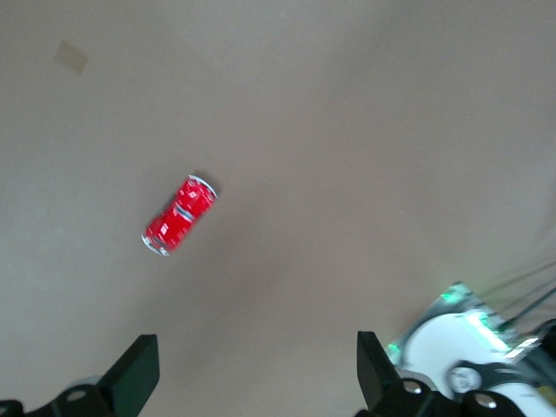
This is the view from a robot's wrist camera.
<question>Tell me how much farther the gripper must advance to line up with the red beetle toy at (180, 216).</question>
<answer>26.2 cm</answer>
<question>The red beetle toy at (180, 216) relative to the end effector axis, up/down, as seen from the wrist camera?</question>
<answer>up: 3.4 cm</answer>
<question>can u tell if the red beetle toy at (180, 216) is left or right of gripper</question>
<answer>left</answer>
